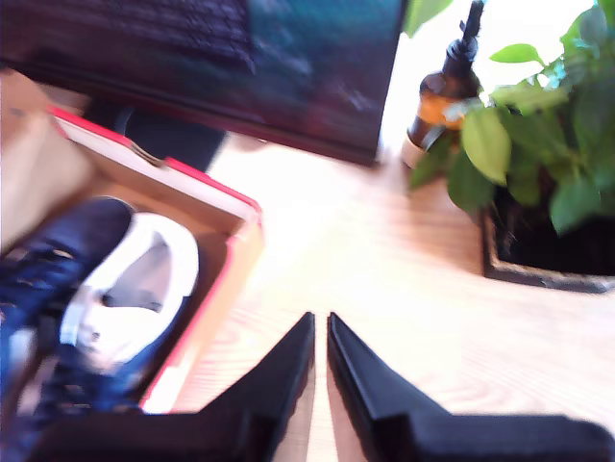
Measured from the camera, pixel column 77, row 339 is 0.324 meters away.
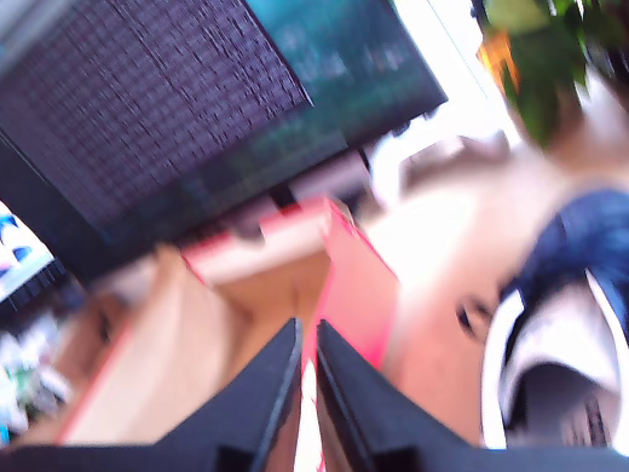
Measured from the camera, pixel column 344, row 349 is 0.113 meters away.
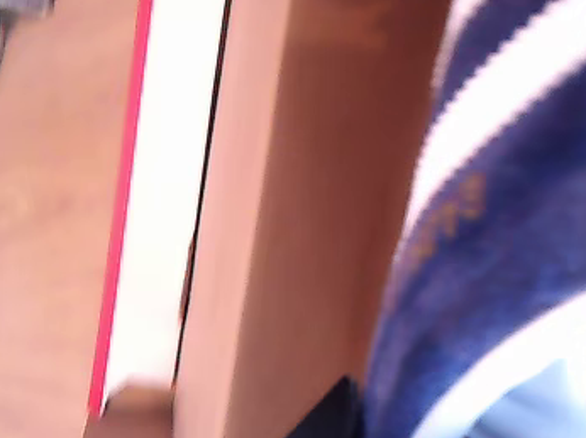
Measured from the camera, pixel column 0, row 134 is 0.597 meters away.
